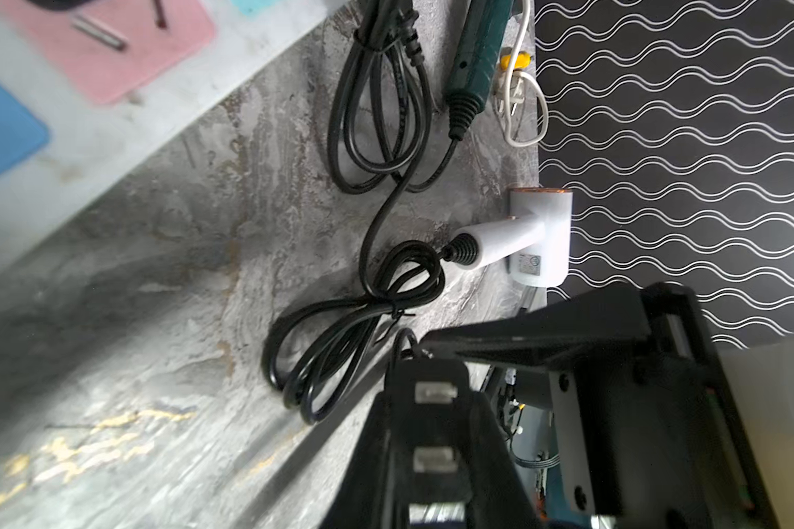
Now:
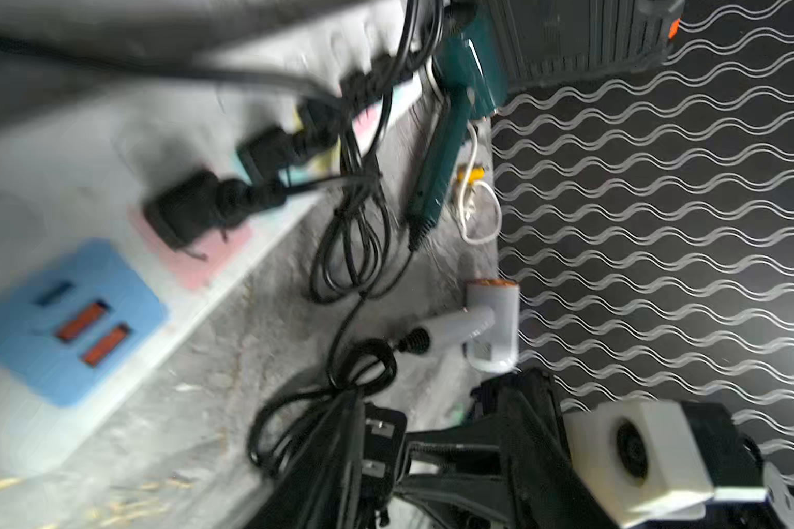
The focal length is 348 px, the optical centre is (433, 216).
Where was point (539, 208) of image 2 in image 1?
[588, 110]
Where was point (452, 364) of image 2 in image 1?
[495, 279]
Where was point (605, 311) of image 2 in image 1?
[659, 223]
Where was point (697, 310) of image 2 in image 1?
[774, 220]
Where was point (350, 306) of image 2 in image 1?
[383, 197]
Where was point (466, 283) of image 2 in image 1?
[510, 191]
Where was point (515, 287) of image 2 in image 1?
[569, 194]
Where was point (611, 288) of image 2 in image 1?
[668, 197]
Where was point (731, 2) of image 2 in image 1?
out of view
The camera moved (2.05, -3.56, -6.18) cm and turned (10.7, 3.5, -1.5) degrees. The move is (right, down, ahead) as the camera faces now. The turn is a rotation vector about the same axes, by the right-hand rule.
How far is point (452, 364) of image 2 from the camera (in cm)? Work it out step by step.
Match in image 1: (495, 279)
Lens distortion: small, but non-square pixels can throw off triangulation
Depth by eye ≈ 45.9 cm
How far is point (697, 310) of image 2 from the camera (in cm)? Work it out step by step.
Match in image 1: (774, 220)
Lens distortion: small
Without the rotation = (774, 220) rotated by (-10.7, -3.5, 1.5) degrees = (740, 292)
Parallax in x = 740 − 697 = 43 px
Pixels from centre = 740 − 433 = 307 px
Depth = (focal length × move right − pixels from centre × move ahead) / parallax = (348 × 2.05 − 307 × (-6.18)) / 43 = (713.4 − (-1897.26)) / 43 = 2610.66 / 43 = 60.7 cm
